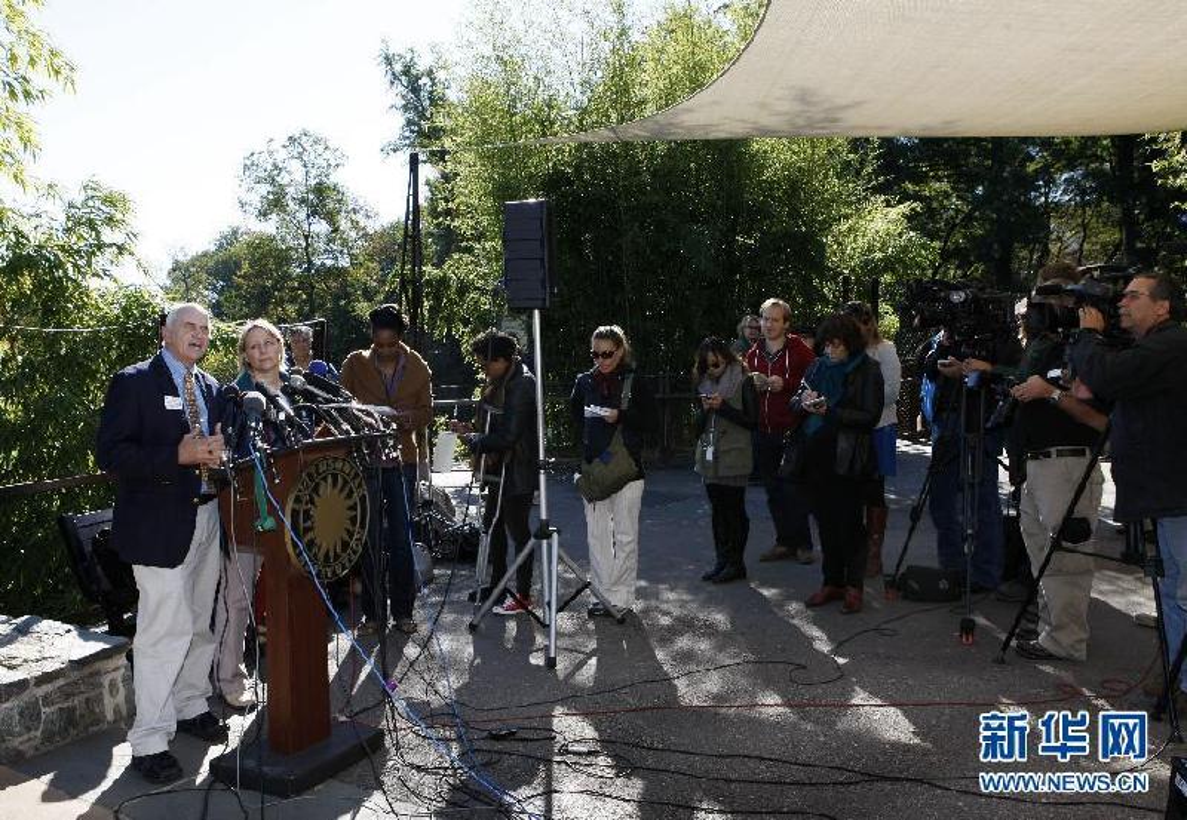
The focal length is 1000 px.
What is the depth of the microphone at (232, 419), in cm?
381.1
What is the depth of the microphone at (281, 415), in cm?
362.4
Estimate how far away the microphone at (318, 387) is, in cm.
459.4
